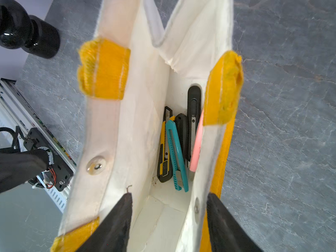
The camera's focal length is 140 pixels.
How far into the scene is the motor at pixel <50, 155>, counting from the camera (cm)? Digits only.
40.1
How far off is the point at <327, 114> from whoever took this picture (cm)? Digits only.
24.0
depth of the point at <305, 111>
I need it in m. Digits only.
0.248
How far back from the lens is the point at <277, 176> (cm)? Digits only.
26.5
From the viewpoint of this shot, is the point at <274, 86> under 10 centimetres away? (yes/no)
no
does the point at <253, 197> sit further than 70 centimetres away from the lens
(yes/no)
no
